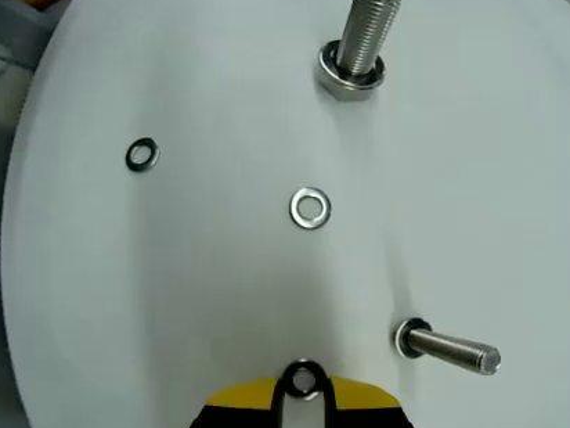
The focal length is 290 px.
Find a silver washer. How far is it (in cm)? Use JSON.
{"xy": [309, 193], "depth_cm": 13.1}
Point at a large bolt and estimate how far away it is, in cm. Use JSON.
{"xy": [352, 65], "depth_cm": 12.0}
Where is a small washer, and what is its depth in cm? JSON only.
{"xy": [139, 168], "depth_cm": 12.8}
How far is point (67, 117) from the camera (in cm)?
13.1
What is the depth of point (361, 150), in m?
0.136
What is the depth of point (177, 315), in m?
0.121
